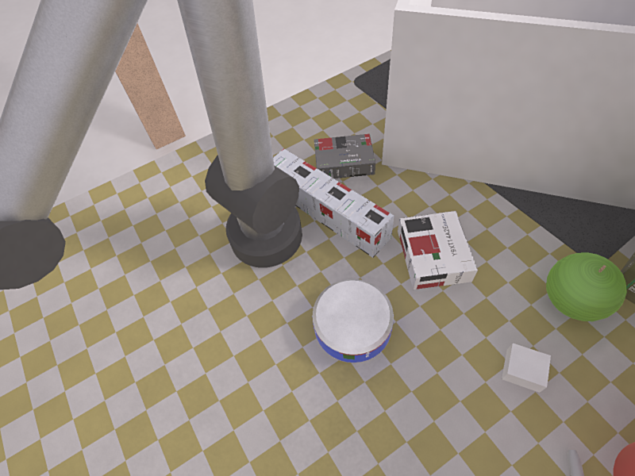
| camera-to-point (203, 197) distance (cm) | 60.0 |
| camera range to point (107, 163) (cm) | 192.6 |
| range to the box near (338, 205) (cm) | 51.6 |
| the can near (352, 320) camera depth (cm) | 45.0 |
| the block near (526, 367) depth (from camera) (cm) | 42.7 |
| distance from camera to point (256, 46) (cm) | 34.0 |
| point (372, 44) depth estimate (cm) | 228.7 |
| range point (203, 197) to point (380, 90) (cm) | 33.0 |
